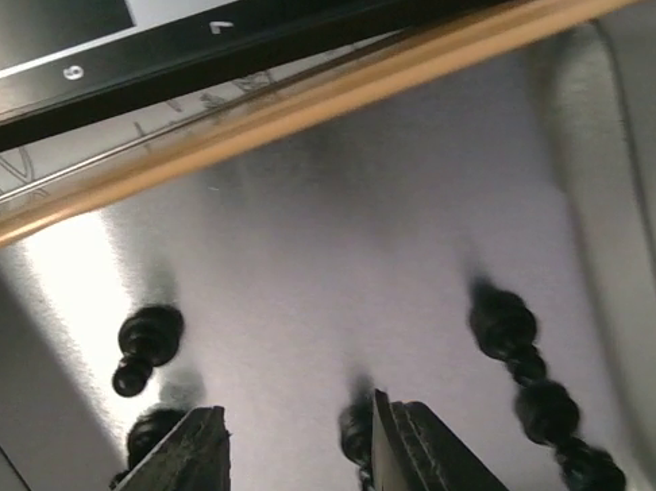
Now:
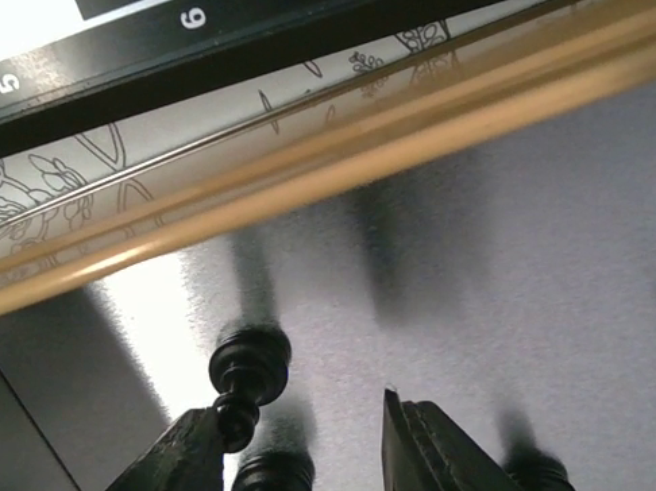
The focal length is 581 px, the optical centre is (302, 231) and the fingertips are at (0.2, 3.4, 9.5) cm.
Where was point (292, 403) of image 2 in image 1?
[178, 365]
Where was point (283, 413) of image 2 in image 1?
[170, 373]
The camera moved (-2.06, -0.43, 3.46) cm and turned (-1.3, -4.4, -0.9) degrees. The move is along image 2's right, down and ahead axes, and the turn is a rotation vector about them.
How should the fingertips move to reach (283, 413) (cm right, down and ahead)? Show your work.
In image 1: (170, 373)
Lens distortion: small
Corrected for the turn = (170, 373) rotated by (1.3, 4.4, 0.9) degrees = (215, 355)
Disparity in x = 215 - 283 = -68 px
Pixels from centre = 215 - 302 = -87 px
Depth = (focal length * move right - pixels from centre * move ahead) / disparity = (581 * (-2.06) - (-87) * 3.46) / (-68) = (-1196.86 - (-301.02)) / (-68) = -895.84 / (-68) = 13.2 cm
Right of the camera = (x - centre x) * depth / focal length = (283 - 302) * 13.2 / 581 = -0.4 cm
Down from the camera = (y - centre y) * depth / focal length = (413 - 231) * 13.2 / 581 = 4.1 cm
Offset = (right, down, depth) - fingertips = (-0.4, 4.1, 13.2) - (0.2, 3.4, 9.5) = (-0.6, 0.7, 3.7) cm
Between the fingers? no
